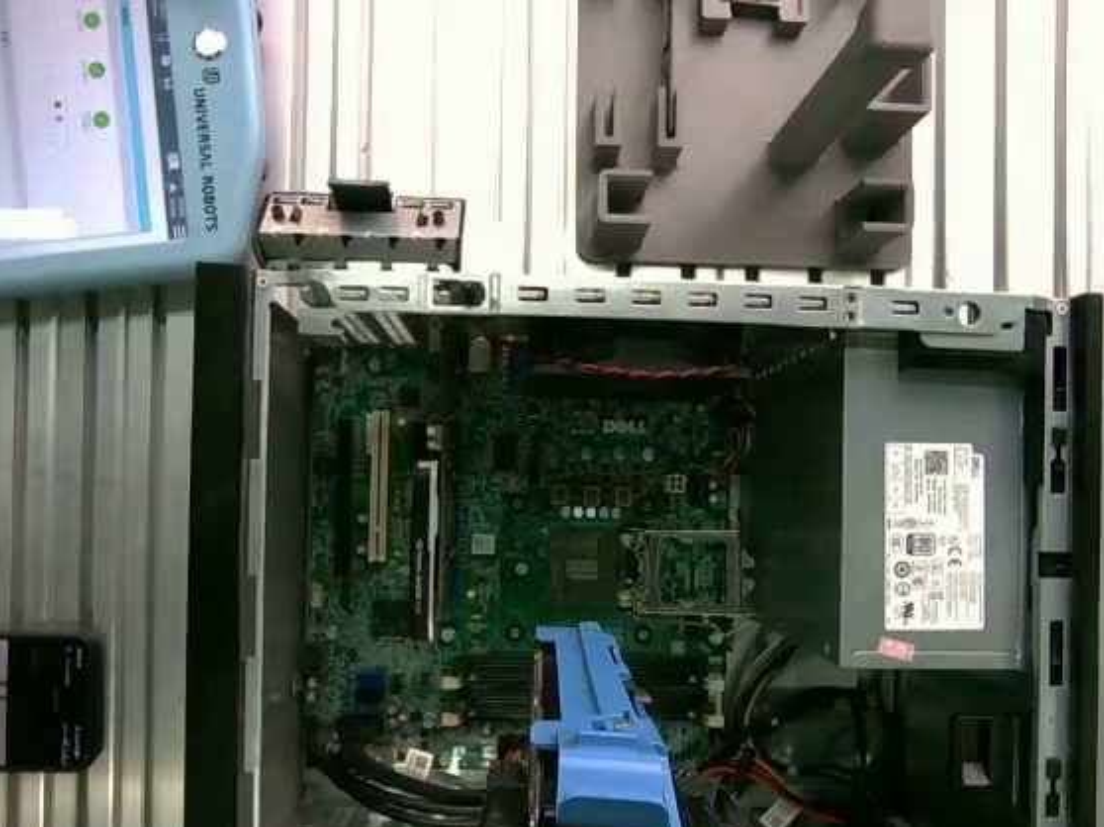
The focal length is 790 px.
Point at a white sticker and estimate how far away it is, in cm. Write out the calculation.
Pixel: (934, 479)
Opposite edges: (934, 444), (934, 630)
Apparent size = 630 - 444 = 186 px
Real size ~ 7.7 cm
Depth = focal length * real size / apparent size = 790 * 7.7 / 186 = 32.7 cm
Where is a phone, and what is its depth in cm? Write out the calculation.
Pixel: (6, 703)
Opposite edges: (9, 636), (9, 770)
Apparent size = 770 - 636 = 134 px
Real size ~ 7.8 cm
Depth = focal length * real size / apparent size = 790 * 7.8 / 134 = 46.0 cm
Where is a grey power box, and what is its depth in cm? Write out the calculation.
Pixel: (891, 493)
Opposite edges: (888, 665), (894, 338)
Apparent size = sqrt((894 - 888)**2 + (665 - 338)**2) = 327 px
Real size ~ 13.5 cm
Depth = focal length * real size / apparent size = 790 * 13.5 / 327 = 32.6 cm
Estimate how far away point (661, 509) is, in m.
0.46
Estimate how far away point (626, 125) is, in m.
0.47
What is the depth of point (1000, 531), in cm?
32.4
